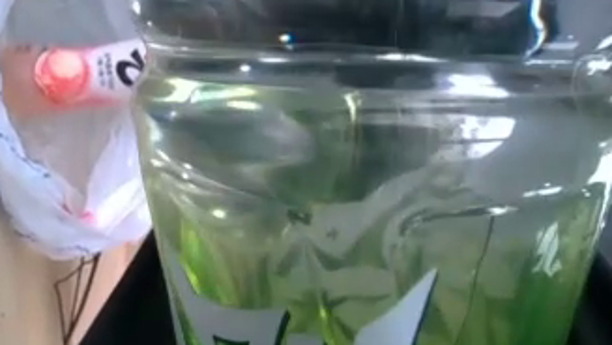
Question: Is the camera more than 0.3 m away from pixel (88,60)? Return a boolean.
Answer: True

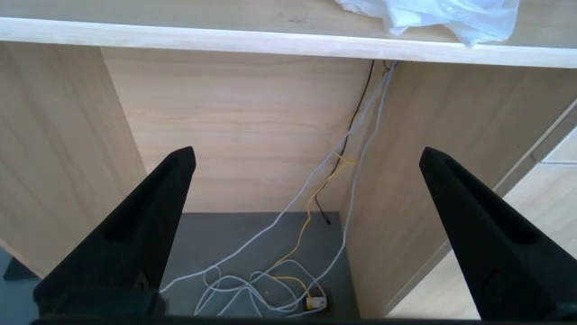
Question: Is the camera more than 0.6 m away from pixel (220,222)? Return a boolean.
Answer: True

